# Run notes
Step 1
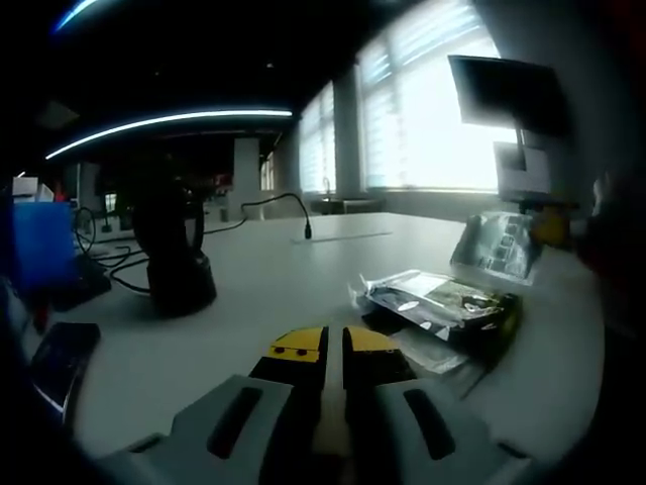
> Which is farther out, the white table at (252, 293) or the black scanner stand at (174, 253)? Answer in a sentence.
The white table is the farther one.
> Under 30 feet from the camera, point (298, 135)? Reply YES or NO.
YES
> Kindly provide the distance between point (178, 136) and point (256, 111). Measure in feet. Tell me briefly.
About 6.5 feet, straight-line.
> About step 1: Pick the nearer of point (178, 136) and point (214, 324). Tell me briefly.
Point (214, 324).
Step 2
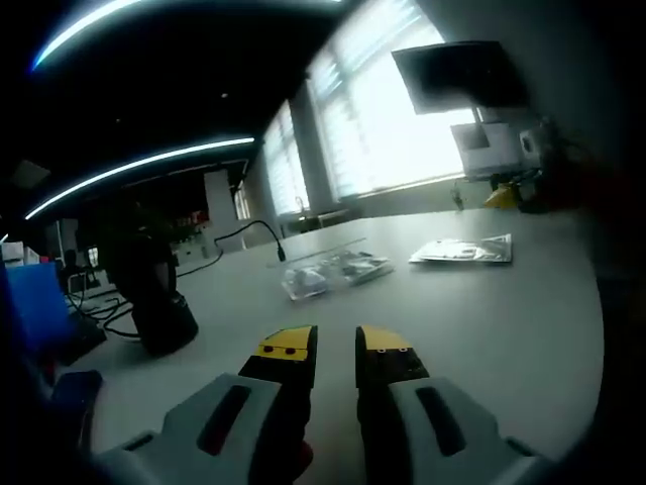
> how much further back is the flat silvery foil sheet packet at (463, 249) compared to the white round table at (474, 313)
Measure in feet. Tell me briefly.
Roughly 0.5 feet farther from the camera.
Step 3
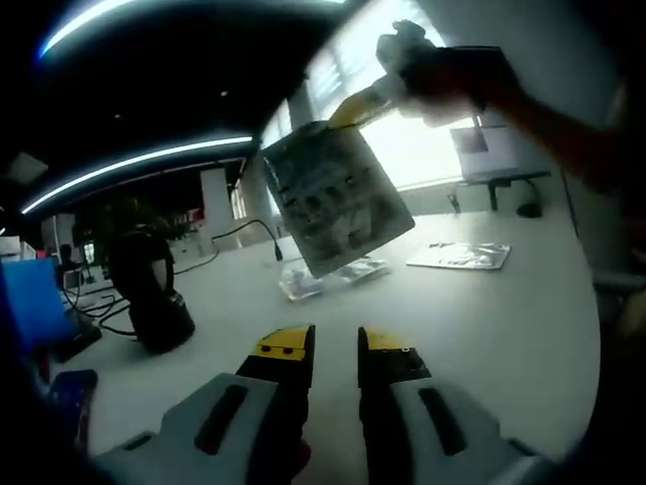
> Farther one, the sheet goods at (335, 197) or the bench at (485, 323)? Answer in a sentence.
It would be the sheet goods.
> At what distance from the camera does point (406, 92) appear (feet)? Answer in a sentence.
Its depth is about 0.6 feet.
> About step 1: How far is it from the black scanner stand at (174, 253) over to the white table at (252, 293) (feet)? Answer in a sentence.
They're about 0.3 feet apart.
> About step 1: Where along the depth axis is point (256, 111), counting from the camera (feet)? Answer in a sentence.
The depth is 11.0 feet.
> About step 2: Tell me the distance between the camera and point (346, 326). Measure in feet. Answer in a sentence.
The camera is 0.7 feet from point (346, 326).
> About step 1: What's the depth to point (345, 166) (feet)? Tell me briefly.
About 8.4 feet from the camera.
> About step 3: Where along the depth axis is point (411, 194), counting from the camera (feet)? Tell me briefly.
Around 4.6 feet.
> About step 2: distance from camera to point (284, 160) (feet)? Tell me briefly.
Somewhere near 10.6 feet.
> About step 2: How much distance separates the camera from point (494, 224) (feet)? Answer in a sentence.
Its depth is about 1.3 feet.
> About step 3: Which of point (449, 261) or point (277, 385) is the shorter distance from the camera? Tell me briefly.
Point (277, 385), it seems.
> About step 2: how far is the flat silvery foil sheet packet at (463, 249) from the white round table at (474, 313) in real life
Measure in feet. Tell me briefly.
Just about 0.6 feet.
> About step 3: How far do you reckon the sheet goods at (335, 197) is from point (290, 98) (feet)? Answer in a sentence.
They're about 10.0 feet apart.
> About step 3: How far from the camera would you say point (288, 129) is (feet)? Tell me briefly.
Somewhere near 9.1 feet.
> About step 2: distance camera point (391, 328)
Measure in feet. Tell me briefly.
Approximately 0.6 feet.
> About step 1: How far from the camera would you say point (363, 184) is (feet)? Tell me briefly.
Somewhere near 7.4 feet.
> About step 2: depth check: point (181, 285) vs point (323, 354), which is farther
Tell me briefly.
Point (181, 285), I'd say.
